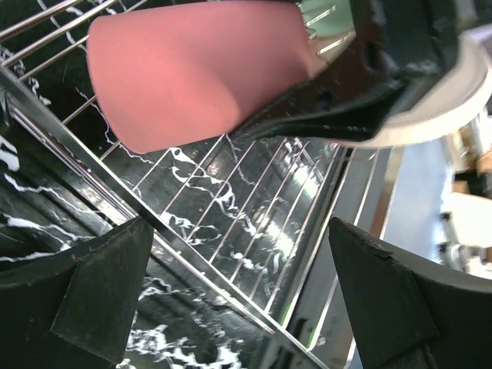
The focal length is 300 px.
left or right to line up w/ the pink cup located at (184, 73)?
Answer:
left
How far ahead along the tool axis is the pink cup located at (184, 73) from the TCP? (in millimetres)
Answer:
about 50 millimetres
